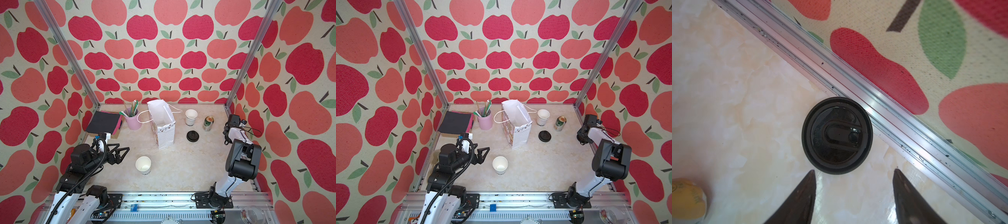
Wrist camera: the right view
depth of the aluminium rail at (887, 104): 22.5 cm
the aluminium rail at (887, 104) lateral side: right
